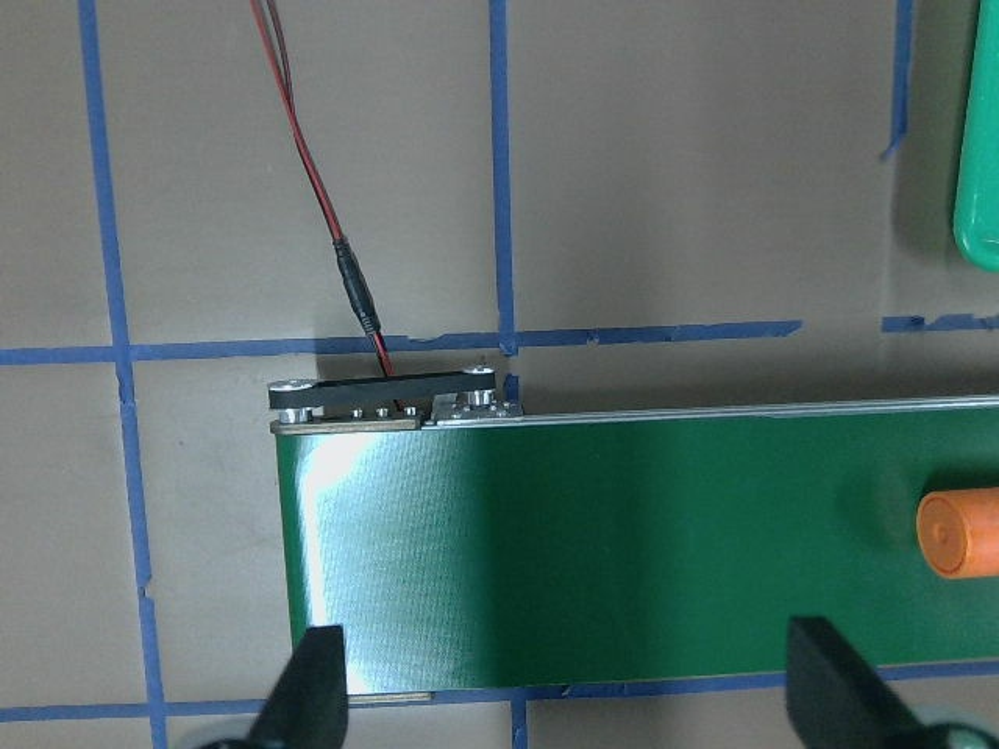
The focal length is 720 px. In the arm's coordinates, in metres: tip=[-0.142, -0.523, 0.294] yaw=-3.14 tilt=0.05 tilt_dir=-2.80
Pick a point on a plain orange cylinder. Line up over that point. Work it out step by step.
Plain orange cylinder: at (956, 521)
Spot straight below the gripper: (509, 443)
Error right in the image ≈ 0.234 m
Error up in the image ≈ -0.044 m
Image right, in the arm's axes = (cos(yaw), sin(yaw)) = (cos(-3.14), sin(-3.14)) = (-1.000, -0.002)
Image up, in the arm's axes = (-sin(yaw), cos(yaw)) = (0.002, -1.000)
Move = error right × image right + error up × image up = 0.234 × (-1.000, -0.002) + (-0.044) × (0.002, -1.000) = (-0.234, 0.044) m
Goal = tip + move = (-0.142, -0.523) + (-0.234, 0.044) = (-0.376, -0.479) m
Length of the move = √((-0.234)² + 0.044²) = 0.238 m
Lined up already (within 0.02 m)? 0.238 ≥ 0.02, so no
